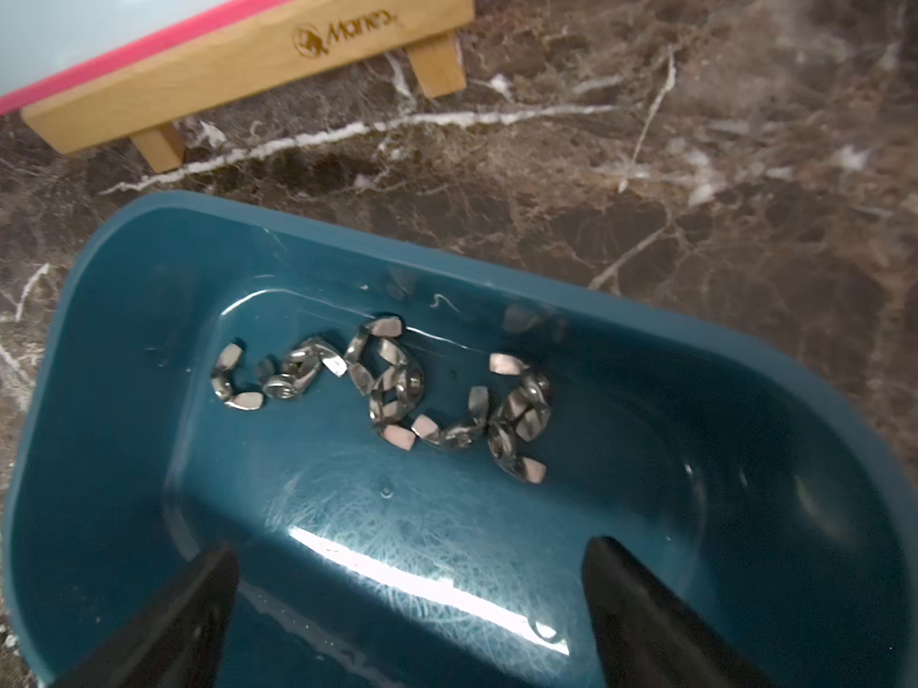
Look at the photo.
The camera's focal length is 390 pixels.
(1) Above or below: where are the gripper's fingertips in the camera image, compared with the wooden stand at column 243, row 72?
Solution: Below.
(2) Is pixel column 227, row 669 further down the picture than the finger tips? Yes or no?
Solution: Yes.
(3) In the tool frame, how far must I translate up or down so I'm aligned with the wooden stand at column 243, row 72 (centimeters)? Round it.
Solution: 11 cm up.
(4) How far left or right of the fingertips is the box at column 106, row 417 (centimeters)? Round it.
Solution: 13 cm to the left.
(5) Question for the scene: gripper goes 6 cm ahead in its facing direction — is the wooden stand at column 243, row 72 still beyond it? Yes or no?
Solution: Yes.
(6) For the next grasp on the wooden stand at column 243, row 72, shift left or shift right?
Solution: Left.
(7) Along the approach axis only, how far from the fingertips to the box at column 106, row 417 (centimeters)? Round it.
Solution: About 7 cm.
